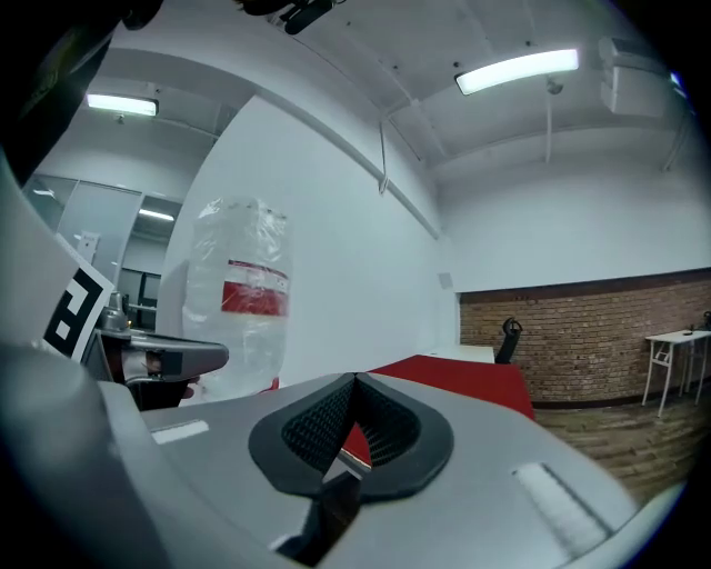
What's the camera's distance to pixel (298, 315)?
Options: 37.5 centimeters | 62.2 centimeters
62.2 centimeters

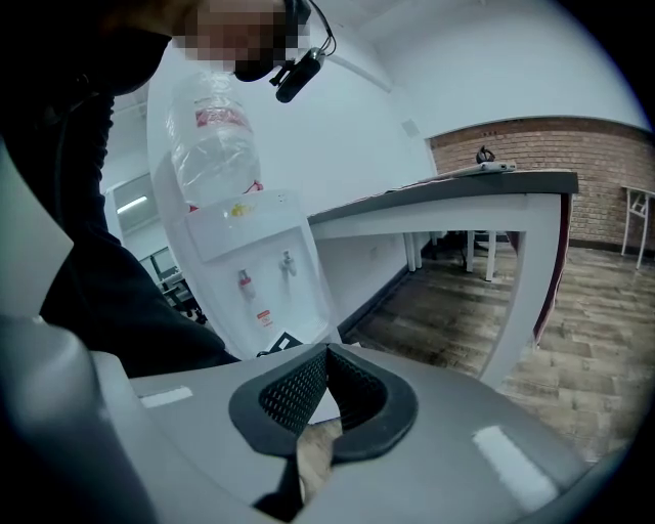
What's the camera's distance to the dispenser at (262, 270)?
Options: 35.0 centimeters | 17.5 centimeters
35.0 centimeters

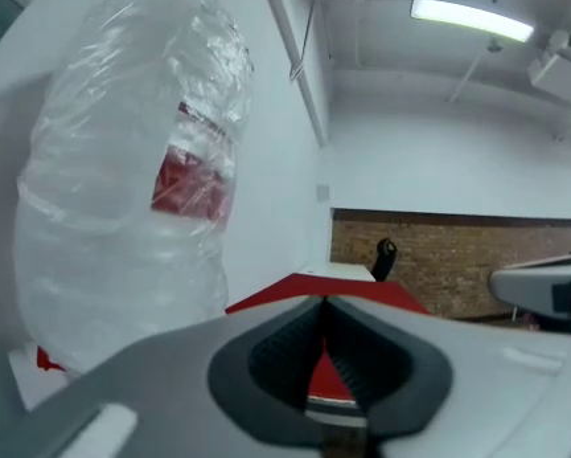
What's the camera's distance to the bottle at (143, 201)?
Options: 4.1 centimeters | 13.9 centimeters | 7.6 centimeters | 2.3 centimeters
13.9 centimeters

